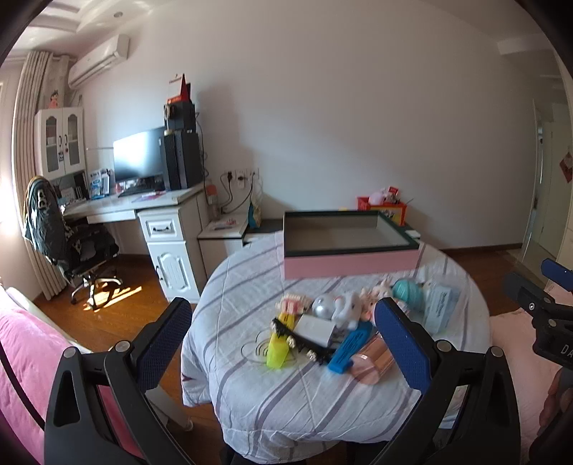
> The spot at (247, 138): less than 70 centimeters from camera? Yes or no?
no
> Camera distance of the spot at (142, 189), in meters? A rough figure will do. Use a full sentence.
From the lens, the spot at (142, 189) is about 1.42 meters away.
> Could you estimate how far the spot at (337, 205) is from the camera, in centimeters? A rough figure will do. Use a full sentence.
From the lens, the spot at (337, 205) is about 163 centimeters away.
